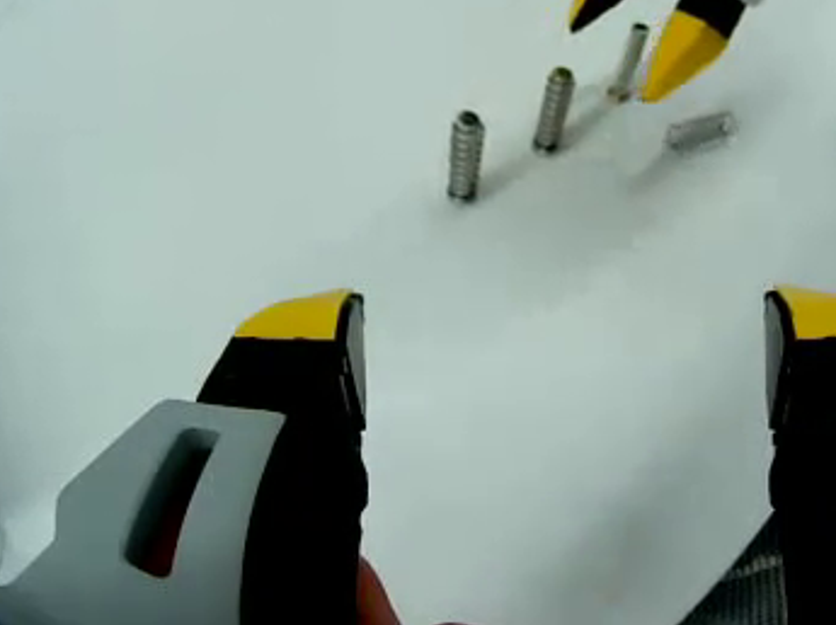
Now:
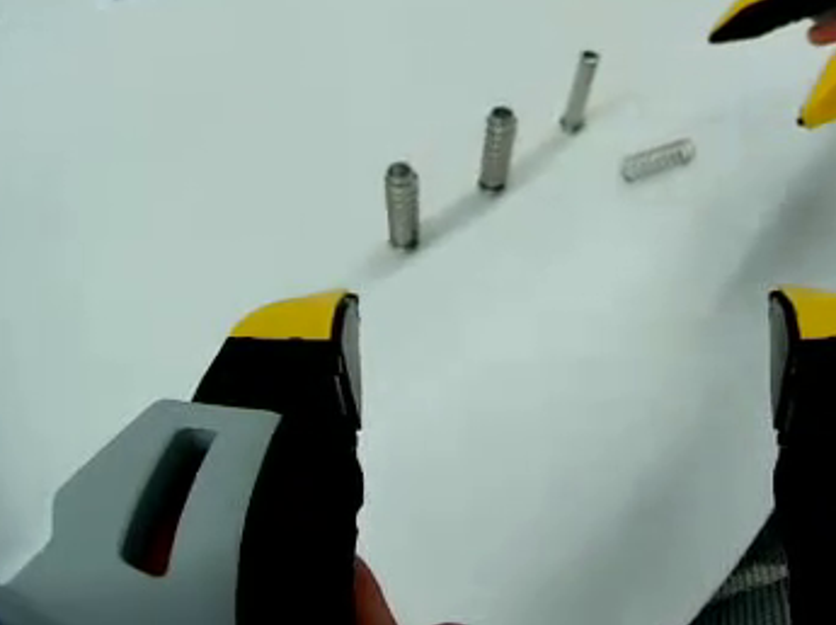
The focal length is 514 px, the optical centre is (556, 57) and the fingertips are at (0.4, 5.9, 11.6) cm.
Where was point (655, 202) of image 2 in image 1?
[697, 172]
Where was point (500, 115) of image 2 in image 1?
[560, 74]
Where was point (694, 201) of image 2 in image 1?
[733, 172]
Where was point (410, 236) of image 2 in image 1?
[468, 188]
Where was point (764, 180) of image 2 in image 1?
[801, 155]
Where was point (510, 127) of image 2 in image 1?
[568, 87]
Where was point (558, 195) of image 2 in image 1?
[609, 158]
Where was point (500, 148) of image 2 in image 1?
[557, 108]
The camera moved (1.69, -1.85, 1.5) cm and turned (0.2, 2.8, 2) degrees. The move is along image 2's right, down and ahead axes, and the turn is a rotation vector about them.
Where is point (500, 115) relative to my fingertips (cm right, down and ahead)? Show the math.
Match in image 1: (560, 74)
Lens distortion: small
With the camera's turn undone = (560, 74) rotated by (-0.2, -2.8, -2) degrees = (535, 76)
Shift in y = 76 - 115 = -39 px
Pixels from centre = 76 - 57 = 19 px
Depth = (focal length × move down - pixels from centre × move ahead) / shift = (514 × (-1.85) - 19 × 1.5) / (-39) = (-950.9 - 28.5) / (-39) = -979.4 / (-39) = 25.1 cm
Right of the camera = (x - centre x) × depth / focal length = (500 - 556) × 25.1 / 514 = -2.7 cm
Down from the camera = (y - centre y) × depth / focal length = (115 - 57) × 25.1 / 514 = 2.8 cm
From the fingertips = (right, down, depth) - fingertips = (-2.7, 2.8, 25.1) - (0.4, 5.9, 11.6) = (-3.1, -3.1, 13.5) cm
Would closing now pinch that exact spot? no
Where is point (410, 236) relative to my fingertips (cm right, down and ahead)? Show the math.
Match in image 1: (468, 188)
Lens distortion: too large to triangulate
Depth by eye ≈ 23.5 cm
Right of the camera ≈ -7.1 cm
Down from the camera ≈ 8.8 cm
From the fingertips = (right, down, depth) - fingertips = (-7.1, 8.8, 23.5) - (0.4, 5.9, 11.6) = (-7.5, 2.9, 11.9) cm
Would closing now pinch that exact spot? no
